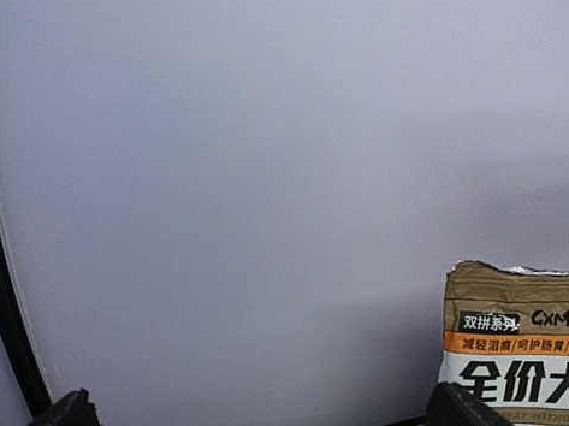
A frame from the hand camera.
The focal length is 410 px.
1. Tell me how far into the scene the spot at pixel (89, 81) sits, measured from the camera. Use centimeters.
It's about 46 cm away.
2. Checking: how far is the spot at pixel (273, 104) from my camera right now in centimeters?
I'd estimate 49 cm.
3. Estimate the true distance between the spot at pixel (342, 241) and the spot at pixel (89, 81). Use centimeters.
Somewhere around 38 cm.
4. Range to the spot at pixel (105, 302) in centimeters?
It's about 52 cm away.
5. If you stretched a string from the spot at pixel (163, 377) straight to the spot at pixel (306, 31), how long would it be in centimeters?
It's about 51 cm.
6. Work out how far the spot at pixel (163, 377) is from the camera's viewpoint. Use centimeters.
The depth is 54 cm.
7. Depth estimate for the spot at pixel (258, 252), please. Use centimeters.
The spot at pixel (258, 252) sits about 52 cm away.
